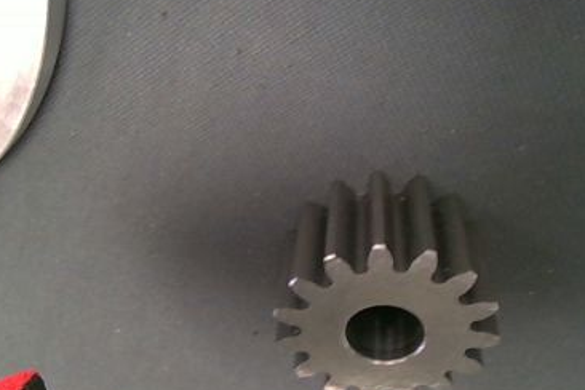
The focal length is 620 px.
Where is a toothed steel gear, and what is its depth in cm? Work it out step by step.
Location: (408, 280)
Endpoints: (275, 310), (472, 269)
Apparent span = √((472 − 275)² + (310 − 269)²) = 201 px
Real span ≈ 3.7 cm
Distance from the camera = focal length × real span / apparent span = 620 × 3.7 / 201 = 11.4 cm
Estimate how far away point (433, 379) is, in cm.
12.5
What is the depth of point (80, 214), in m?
0.138
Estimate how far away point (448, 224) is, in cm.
12.0
